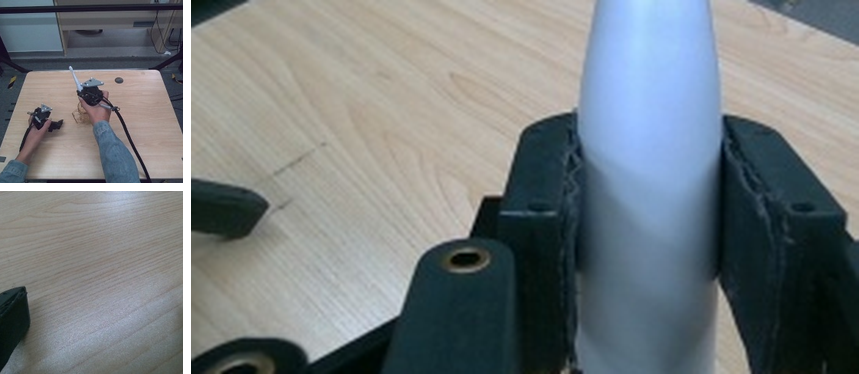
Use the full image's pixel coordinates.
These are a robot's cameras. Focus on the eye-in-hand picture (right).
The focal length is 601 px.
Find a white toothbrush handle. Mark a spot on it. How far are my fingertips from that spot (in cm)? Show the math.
Where the fingertips would meet: at (643, 172), depth ≈ 11.2 cm
White toothbrush handle: at (647, 155), depth ≈ 9.1 cm
Ahead = object depth - fingertip depth = 9.1 - 11.2 = -2.1 cm
Right of the fingertips ≈ -0.1 cm
Down from the fingertips ≈ -0.4 cm
Total distance = √(ahead² + right² + down²) = √((-2.1)² + (-0.1)² + (-0.4)²) = 2.1 cm
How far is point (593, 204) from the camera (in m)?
0.10
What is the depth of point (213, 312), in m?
0.24
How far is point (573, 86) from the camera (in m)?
0.34
